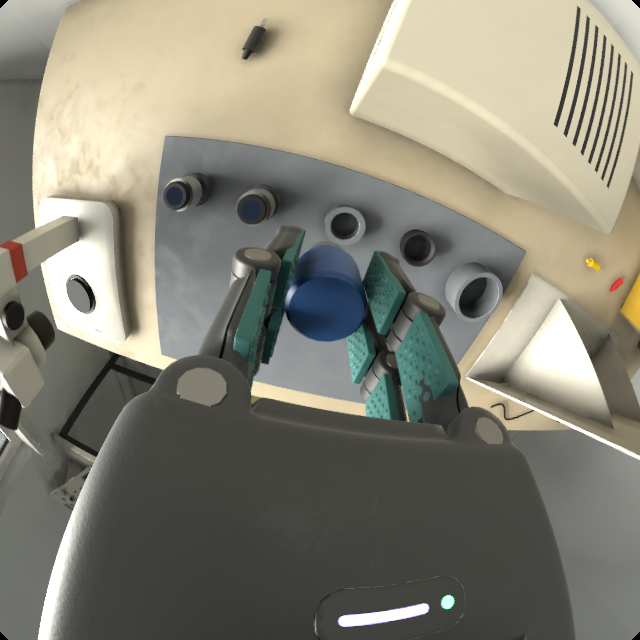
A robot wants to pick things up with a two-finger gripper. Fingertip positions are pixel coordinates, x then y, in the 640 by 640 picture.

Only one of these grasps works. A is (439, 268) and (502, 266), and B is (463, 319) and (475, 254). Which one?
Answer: B

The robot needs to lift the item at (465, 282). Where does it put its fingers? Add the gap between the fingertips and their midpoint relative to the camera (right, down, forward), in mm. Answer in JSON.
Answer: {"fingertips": [[446, 313], [494, 263]], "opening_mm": 87, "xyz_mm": [181, -37, 288]}

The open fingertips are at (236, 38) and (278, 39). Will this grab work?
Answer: Yes

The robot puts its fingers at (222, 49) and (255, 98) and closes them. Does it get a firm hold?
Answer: No

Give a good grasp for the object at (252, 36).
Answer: [[240, 36], [272, 43]]

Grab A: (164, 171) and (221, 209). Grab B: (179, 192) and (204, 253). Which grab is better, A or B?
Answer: A

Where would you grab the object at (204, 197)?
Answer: [[187, 165], [198, 215]]

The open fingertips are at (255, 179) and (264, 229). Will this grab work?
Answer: Yes

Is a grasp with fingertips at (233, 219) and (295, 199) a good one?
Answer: Yes

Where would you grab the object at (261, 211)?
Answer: [[246, 180], [277, 225]]

